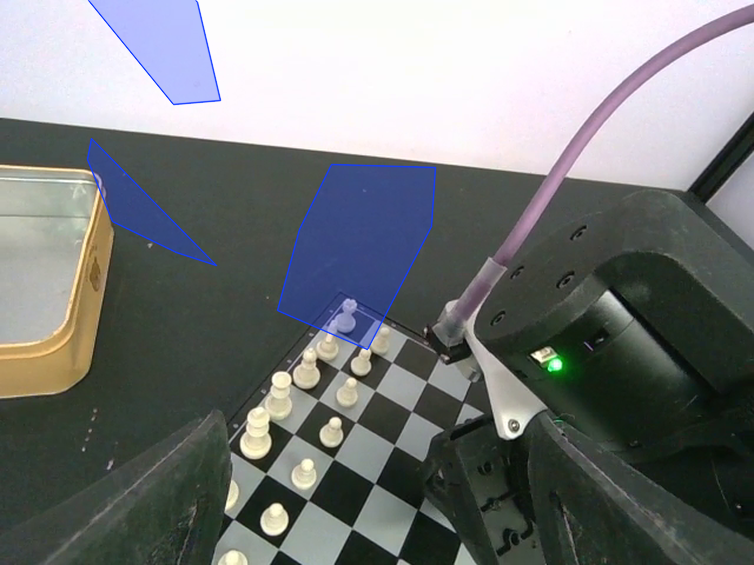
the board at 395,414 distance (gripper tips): 10 inches
